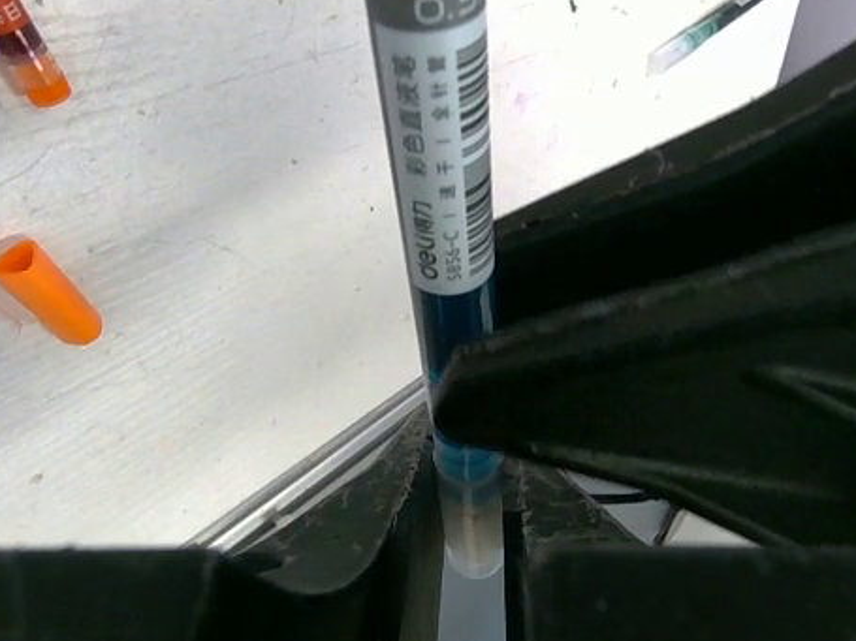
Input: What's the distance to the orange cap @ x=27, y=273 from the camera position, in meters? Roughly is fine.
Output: 0.18 m
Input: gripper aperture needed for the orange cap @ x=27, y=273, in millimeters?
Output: 12 mm
